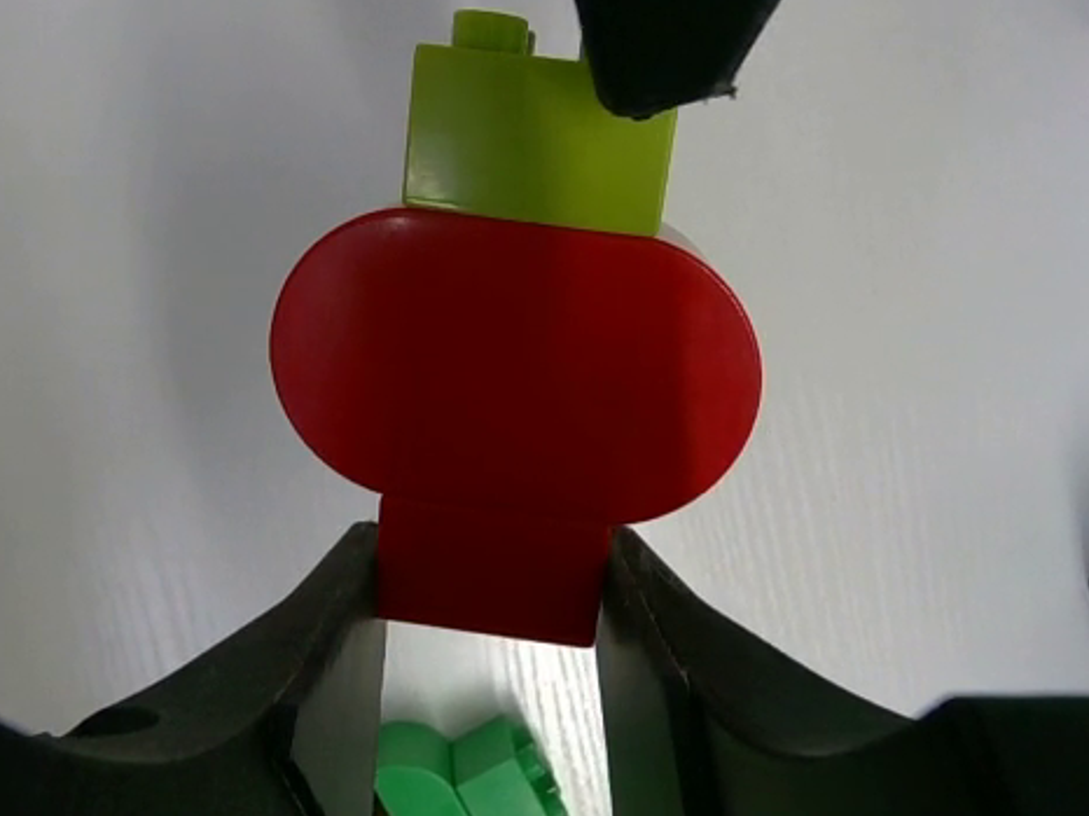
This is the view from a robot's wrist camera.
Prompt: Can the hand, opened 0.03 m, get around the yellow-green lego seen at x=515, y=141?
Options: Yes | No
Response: Yes

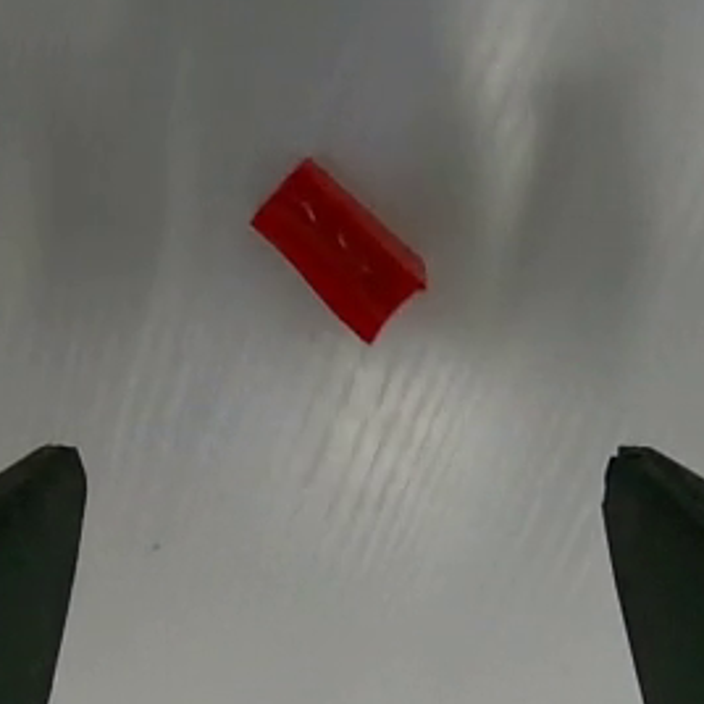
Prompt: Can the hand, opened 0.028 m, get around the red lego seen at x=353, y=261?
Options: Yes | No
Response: Yes

